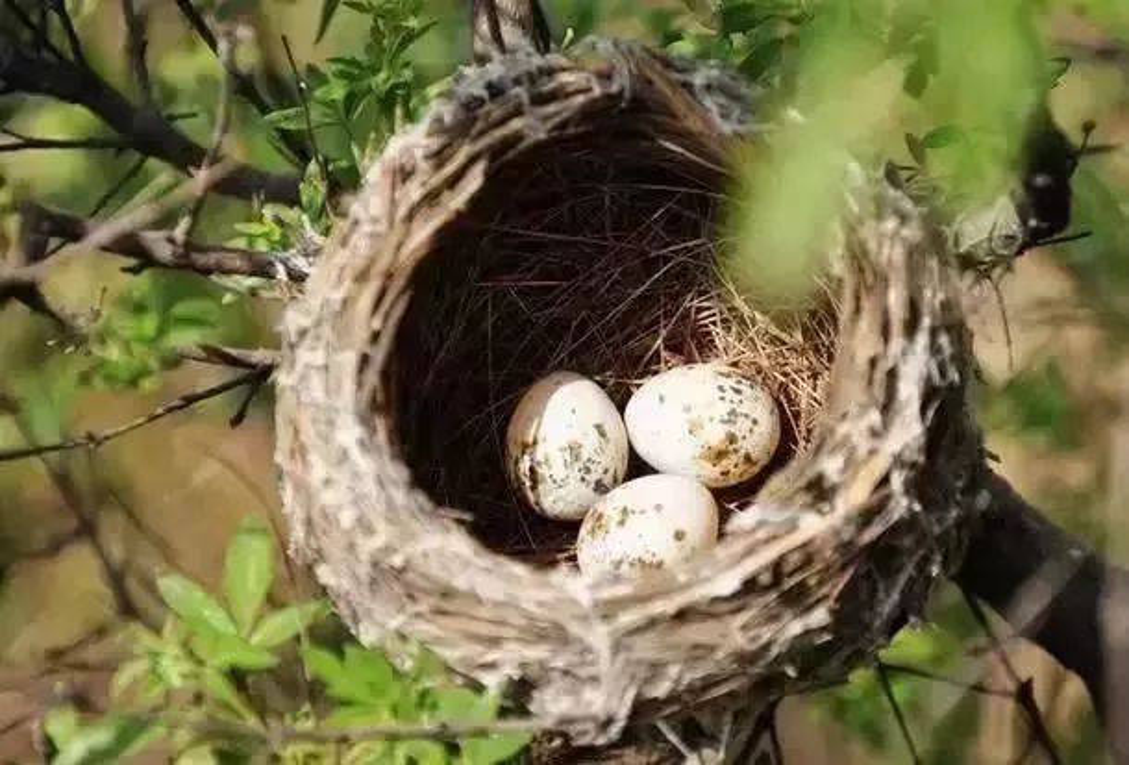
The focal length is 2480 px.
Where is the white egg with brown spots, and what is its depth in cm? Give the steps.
Position in the image: (704, 425)
Edge pixels: (624, 412), (780, 434)
Size in pixels = sqrt((780 - 624)**2 + (434 - 412)**2) = 158 px
Actual size ~ 2.0 cm
Depth = focal length * actual size / size in pixels = 2480 * 2.0 / 158 = 31.4 cm
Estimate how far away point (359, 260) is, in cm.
28.5
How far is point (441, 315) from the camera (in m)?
0.314
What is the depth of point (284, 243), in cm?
29.6
